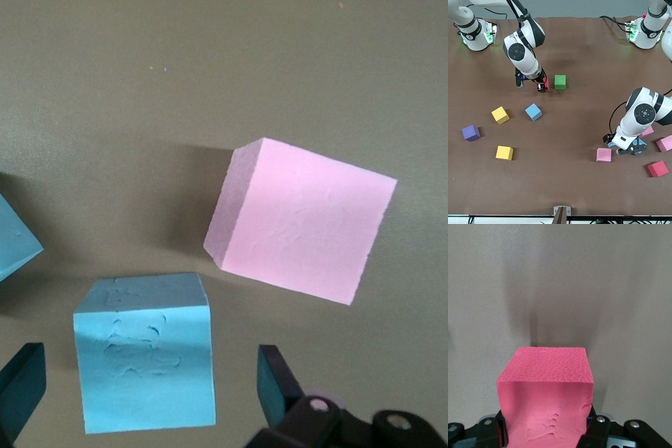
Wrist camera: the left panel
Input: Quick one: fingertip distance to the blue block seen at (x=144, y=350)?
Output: 0.9 cm
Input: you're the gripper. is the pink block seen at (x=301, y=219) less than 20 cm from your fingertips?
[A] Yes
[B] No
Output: A
